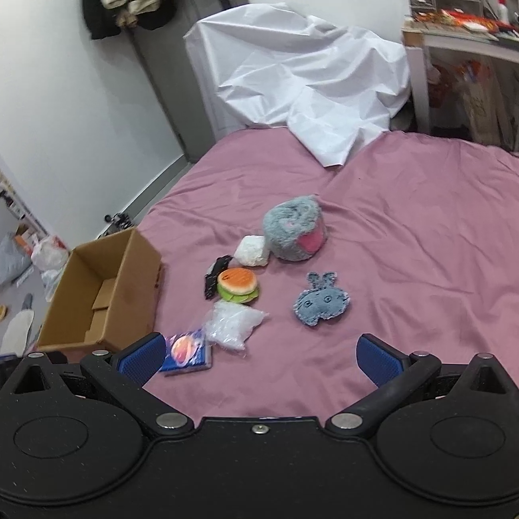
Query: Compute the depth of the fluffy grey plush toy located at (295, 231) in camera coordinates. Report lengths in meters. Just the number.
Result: 0.350
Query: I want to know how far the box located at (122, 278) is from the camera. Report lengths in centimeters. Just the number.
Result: 35.9
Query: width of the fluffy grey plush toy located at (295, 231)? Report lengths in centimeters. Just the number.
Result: 7.5
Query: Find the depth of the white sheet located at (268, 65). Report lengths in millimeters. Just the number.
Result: 712
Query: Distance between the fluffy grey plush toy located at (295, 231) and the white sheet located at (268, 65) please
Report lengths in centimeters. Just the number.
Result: 63.7
